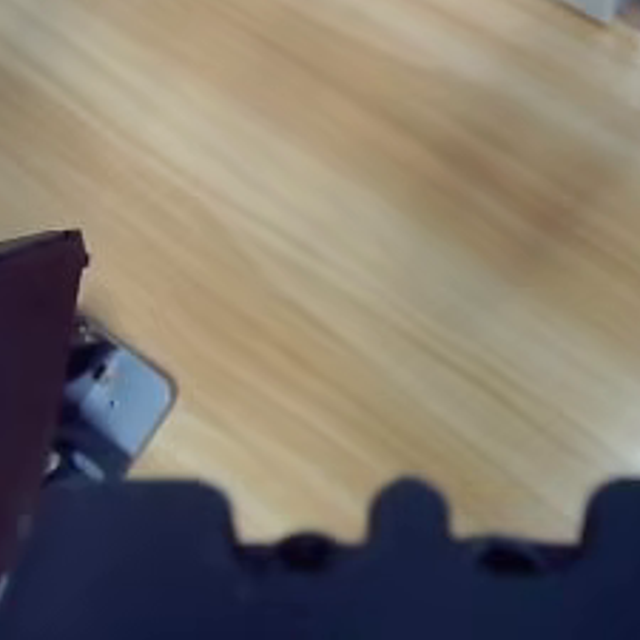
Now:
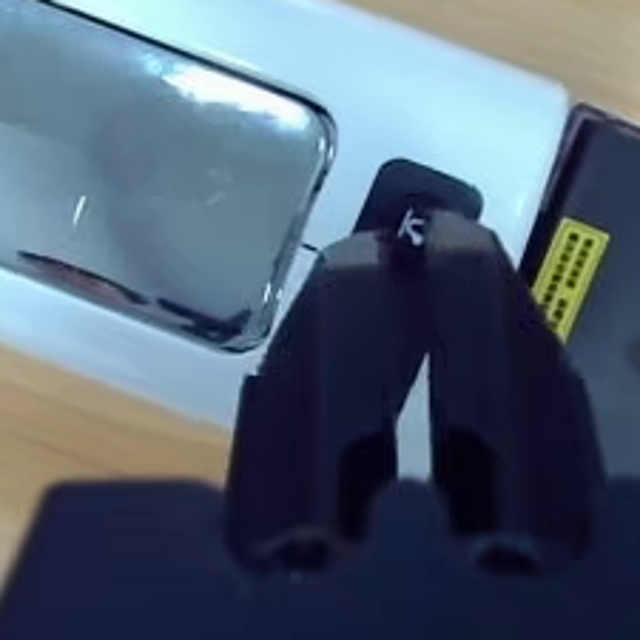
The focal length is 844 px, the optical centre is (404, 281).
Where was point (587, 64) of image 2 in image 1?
out of view
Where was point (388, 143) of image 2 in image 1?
out of view
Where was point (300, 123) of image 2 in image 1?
out of view
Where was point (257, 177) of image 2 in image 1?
out of view
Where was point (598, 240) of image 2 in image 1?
out of view
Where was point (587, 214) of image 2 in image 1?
out of view
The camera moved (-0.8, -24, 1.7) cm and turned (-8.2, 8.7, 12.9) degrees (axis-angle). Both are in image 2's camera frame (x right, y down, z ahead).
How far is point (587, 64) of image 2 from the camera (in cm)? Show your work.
Same point in image 1: out of view, so can't triangulate
Depth by eye ≈ 36.7 cm
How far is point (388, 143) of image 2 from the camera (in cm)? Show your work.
Same point in image 1: out of view, so can't triangulate
Depth by eye ≈ 15.5 cm
